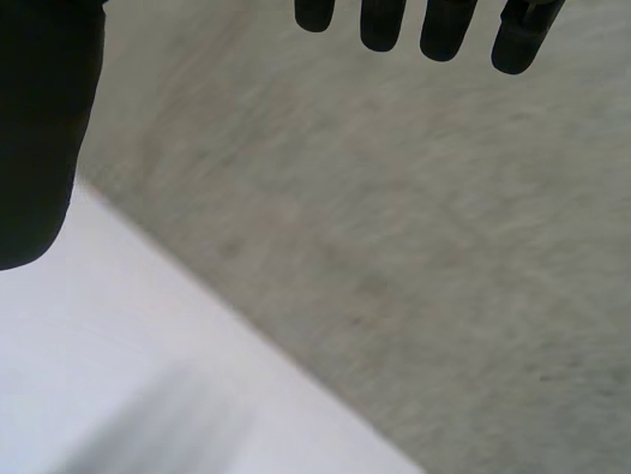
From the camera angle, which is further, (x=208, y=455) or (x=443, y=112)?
(x=443, y=112)

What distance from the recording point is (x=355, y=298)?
656mm

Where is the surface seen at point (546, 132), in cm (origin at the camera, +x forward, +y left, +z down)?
(58.9, -28.4, -12.9)

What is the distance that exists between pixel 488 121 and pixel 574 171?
11.9cm

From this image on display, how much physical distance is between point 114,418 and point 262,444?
161mm

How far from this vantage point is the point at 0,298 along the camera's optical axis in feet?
1.286

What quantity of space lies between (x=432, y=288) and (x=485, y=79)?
27.4 cm

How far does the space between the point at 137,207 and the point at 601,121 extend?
0.624 metres

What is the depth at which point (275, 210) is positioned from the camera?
0.654m

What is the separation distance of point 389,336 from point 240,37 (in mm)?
454

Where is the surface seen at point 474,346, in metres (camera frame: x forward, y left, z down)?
(0.641, -0.210, 0.144)

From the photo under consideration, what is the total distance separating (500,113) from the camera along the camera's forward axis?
593mm

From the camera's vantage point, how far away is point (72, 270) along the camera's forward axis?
0.494 meters

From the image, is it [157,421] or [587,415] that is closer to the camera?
[157,421]

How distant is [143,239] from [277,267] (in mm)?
199

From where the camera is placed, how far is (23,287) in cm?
42.2

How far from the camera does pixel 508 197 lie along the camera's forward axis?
60.7cm

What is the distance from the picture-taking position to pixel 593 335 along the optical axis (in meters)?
0.616

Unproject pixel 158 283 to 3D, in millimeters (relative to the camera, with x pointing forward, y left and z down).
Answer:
(601, 201, 60)

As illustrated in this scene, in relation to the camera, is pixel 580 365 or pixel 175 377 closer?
pixel 175 377

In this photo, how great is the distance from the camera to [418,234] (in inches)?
24.82
